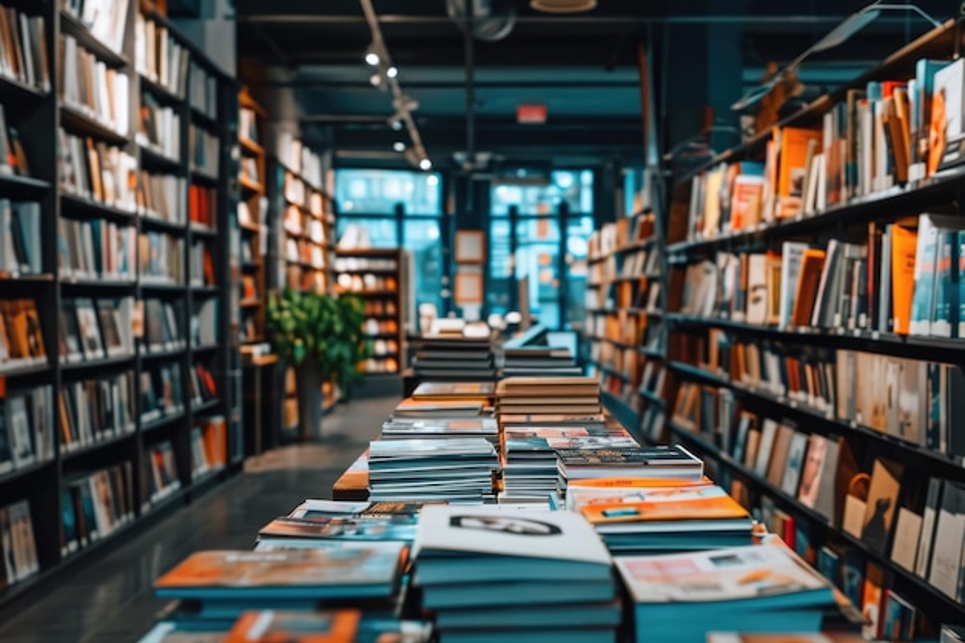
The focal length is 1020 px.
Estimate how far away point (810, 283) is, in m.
4.297
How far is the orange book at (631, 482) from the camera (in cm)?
172.6
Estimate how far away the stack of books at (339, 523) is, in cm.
158.7
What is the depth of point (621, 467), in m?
1.814
